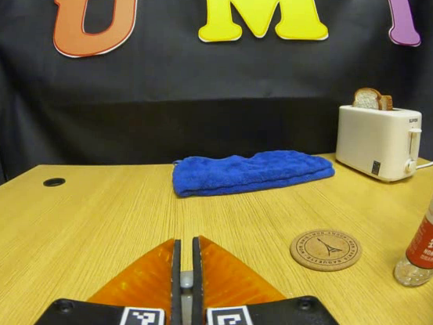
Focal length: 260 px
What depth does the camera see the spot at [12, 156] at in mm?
Looking through the camera, the spot at [12, 156] is about 615 millimetres away.

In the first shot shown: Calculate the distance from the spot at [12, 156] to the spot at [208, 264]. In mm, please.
As the crow flies, the spot at [12, 156] to the spot at [208, 264] is 821 millimetres.

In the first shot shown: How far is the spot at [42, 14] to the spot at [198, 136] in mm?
Between the spot at [42, 14] and the spot at [198, 136], the distance is 671 millimetres.

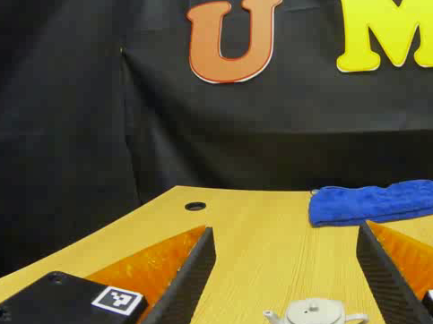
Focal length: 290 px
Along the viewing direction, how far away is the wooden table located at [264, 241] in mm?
The camera depth at the wooden table located at [264, 241] is 499 millimetres.

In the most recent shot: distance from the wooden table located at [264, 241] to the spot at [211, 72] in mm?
Measured point to point, the wooden table located at [264, 241] and the spot at [211, 72] are 519 millimetres apart.

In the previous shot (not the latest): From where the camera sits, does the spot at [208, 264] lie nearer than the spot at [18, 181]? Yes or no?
Yes.

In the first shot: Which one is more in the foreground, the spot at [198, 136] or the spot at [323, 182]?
Between the spot at [198, 136] and the spot at [323, 182], the one closer to the camera is the spot at [323, 182].

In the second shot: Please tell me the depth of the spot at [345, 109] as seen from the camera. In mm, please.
The range from the camera to the spot at [345, 109] is 610 millimetres.

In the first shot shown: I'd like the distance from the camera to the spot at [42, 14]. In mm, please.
The spot at [42, 14] is at a depth of 506 millimetres.

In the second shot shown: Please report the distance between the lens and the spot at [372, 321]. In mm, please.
In camera coordinates, the spot at [372, 321] has a depth of 248 millimetres.

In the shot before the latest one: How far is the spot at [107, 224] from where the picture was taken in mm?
The distance between the lens and the spot at [107, 224] is 335 millimetres.

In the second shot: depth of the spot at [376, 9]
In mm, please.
Measured from the camera, the spot at [376, 9] is 513 millimetres away.

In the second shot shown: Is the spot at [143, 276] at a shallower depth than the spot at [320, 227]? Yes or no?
Yes.

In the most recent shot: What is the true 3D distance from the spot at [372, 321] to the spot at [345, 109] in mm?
Going straight from the spot at [372, 321] to the spot at [345, 109] covers 528 millimetres.

